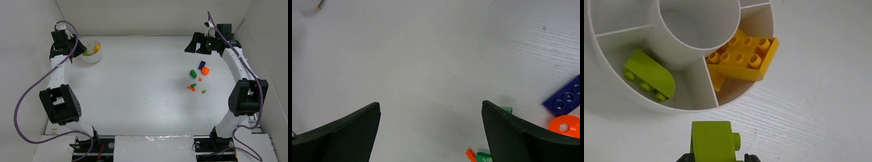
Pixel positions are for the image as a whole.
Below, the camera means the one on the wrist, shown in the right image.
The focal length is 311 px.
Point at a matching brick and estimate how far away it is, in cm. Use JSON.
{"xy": [650, 75], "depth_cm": 26.5}
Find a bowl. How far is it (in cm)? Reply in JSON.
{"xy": [626, 6], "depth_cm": 29.1}
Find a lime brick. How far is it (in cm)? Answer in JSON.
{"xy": [713, 147], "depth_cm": 14.8}
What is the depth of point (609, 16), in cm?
28.7
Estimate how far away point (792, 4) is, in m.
0.388
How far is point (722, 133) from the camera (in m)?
0.153
